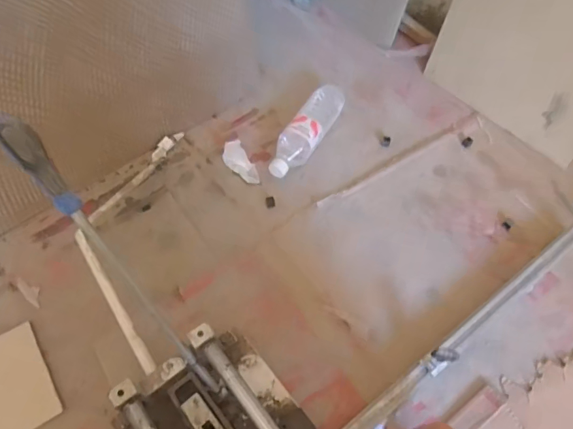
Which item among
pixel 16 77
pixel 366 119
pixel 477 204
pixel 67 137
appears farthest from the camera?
pixel 366 119

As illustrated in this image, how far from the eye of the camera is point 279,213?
2.359 feet

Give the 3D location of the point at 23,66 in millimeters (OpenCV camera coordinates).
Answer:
(-355, -199, 587)

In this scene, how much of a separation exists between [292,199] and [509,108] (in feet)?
1.48

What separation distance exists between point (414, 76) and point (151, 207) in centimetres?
59.9

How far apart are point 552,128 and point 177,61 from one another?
668mm

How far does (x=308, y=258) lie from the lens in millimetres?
674

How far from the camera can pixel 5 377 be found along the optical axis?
56.8 centimetres

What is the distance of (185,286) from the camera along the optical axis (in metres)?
0.64

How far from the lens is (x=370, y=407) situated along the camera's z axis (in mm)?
532

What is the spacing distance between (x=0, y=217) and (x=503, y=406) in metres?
0.80

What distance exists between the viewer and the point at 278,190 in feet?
2.44

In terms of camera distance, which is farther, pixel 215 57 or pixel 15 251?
pixel 215 57

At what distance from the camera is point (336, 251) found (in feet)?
2.24

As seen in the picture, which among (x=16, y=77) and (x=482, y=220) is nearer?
(x=16, y=77)

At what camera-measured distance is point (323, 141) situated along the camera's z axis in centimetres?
81.3

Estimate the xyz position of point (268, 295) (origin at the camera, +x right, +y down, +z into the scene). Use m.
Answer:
(-0.027, 0.126, 0.643)

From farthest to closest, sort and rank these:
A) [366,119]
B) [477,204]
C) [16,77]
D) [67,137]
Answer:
[366,119] > [477,204] > [67,137] > [16,77]

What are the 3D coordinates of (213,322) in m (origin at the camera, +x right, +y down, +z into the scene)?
(-0.109, 0.162, 0.617)

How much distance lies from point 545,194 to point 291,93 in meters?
0.51

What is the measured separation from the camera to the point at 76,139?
0.68m

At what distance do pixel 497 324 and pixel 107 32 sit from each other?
28.30 inches

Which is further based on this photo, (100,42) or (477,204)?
(477,204)
